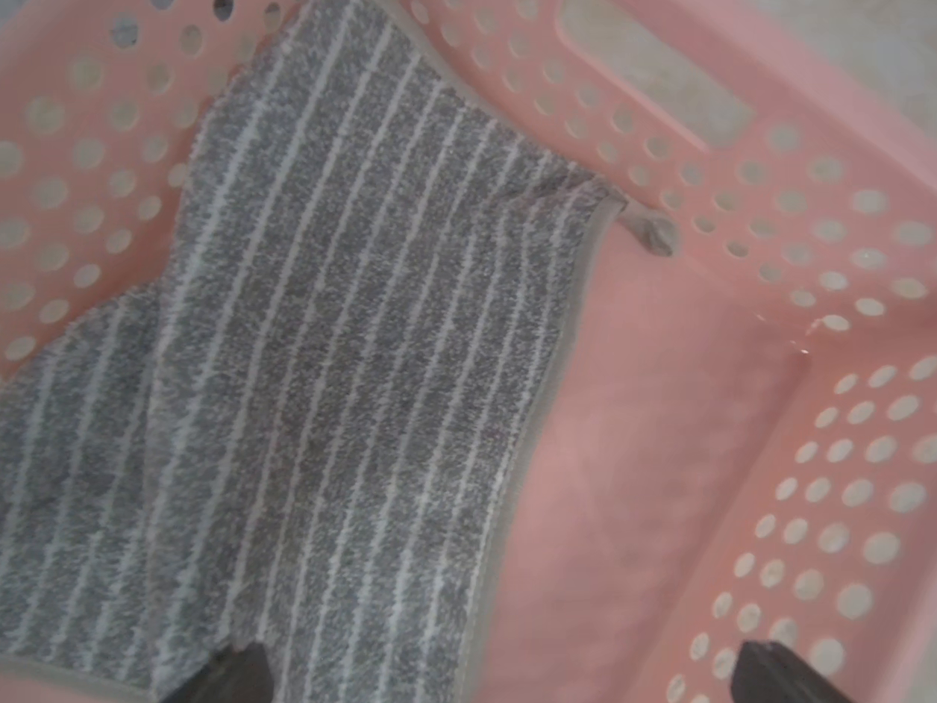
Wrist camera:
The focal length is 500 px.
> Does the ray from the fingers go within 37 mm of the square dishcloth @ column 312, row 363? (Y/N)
N
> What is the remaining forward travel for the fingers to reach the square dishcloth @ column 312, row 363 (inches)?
Roughly 3.6 in
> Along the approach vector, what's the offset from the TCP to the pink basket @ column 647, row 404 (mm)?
Roughly 96 mm
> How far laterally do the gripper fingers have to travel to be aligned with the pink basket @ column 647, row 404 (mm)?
Right 63 mm
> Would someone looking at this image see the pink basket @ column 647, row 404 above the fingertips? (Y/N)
Y
